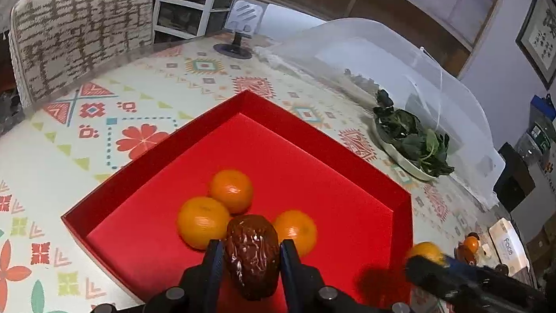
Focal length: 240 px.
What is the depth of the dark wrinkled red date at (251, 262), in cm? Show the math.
Physical span ≈ 4.3 cm
Edges: (251, 214), (251, 300)
Span in the image = 300 - 214 = 86 px
Depth = focal length * physical span / span in the image = 240 * 4.3 / 86 = 12.0 cm
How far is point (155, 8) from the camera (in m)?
1.124
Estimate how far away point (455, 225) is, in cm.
31.1
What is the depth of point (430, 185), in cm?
36.1
